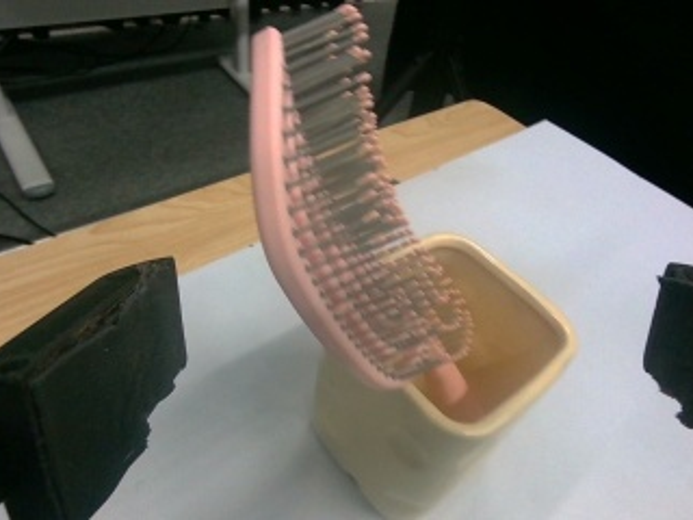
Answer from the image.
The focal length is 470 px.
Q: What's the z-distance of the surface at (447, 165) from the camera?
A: 45.4 centimeters
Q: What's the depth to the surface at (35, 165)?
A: 123.6 centimeters
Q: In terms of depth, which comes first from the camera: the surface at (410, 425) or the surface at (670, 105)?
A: the surface at (410, 425)
